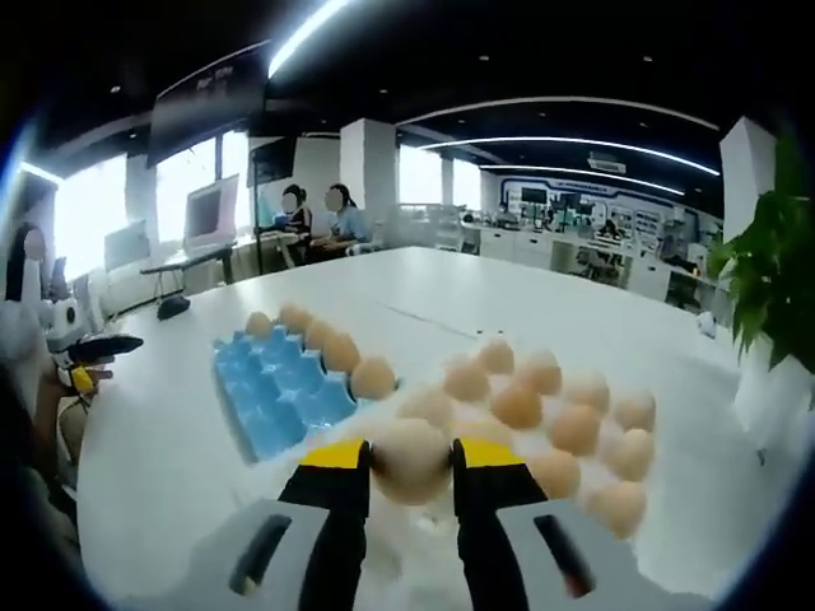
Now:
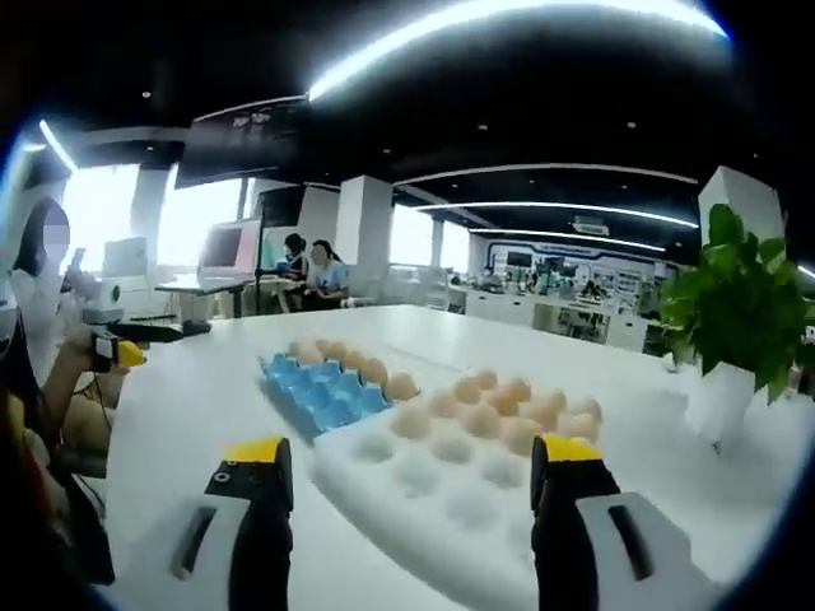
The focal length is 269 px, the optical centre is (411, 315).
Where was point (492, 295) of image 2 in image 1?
[507, 232]
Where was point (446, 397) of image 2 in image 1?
[431, 394]
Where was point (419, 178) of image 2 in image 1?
[422, 117]
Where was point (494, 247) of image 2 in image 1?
[507, 183]
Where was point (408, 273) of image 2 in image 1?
[418, 213]
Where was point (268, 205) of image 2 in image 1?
[260, 161]
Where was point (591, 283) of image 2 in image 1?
[609, 222]
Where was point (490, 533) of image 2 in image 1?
out of view
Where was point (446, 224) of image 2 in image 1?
[455, 161]
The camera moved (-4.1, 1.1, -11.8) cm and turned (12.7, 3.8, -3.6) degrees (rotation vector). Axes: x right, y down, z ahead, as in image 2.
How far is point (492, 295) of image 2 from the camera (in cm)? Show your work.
Same point in image 1: (507, 232)
Lens distortion: small
Corrected for the turn = (507, 232) rotated by (-12.7, -3.8, 3.6) degrees = (487, 300)
Parallax in x = 487 - 492 = -5 px, too small to triangulate
Estimated depth: about 277.0 cm
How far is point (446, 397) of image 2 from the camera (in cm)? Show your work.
Same point in image 1: (431, 394)
Lens distortion: small
Corrected for the turn = (431, 394) rotated by (-12.7, -3.8, 3.6) degrees = (407, 465)
Parallax in y = 465 - 397 = 68 px
Pixels from centre = 465 - 315 = 150 px
Depth = (focal length * move down - pixels from centre * move ahead) / parallax = (269 * 1.1 - 150 * (-11.8)) / 68 = (295.9 - (-1770)) / 68 = 2065.9 / 68 = 30.4 cm
